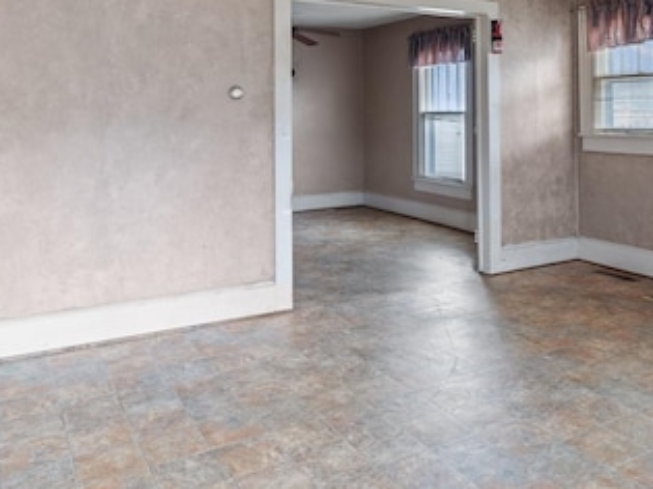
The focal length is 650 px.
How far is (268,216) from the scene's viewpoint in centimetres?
456

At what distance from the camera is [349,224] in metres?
8.23

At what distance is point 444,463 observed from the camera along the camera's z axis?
2.62 metres

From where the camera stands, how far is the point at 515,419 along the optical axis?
9.67ft

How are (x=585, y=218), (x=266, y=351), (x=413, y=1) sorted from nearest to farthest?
1. (x=266, y=351)
2. (x=413, y=1)
3. (x=585, y=218)

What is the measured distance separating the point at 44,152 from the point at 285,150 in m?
1.49

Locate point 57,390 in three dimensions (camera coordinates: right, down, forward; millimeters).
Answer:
(-1338, 713, 3473)

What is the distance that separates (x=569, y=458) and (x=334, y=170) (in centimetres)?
735

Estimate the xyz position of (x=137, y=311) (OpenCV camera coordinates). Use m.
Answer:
(-1.17, 0.40, 4.25)

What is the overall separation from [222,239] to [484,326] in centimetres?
182

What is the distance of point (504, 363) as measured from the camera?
11.8 feet

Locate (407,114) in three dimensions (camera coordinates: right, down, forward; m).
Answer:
(1.10, -1.76, 8.57)

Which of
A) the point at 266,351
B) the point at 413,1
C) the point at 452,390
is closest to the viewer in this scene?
the point at 452,390

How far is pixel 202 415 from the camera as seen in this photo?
314cm

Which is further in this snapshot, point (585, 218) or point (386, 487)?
point (585, 218)

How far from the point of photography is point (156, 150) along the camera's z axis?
13.6ft

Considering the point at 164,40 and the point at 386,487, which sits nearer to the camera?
the point at 386,487

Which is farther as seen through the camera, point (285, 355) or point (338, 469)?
point (285, 355)

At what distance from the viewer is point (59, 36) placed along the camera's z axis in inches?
150

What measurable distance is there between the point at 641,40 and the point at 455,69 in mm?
2960

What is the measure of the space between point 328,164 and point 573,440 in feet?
23.7

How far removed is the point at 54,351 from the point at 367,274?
2.60 metres

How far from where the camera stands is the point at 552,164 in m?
5.77
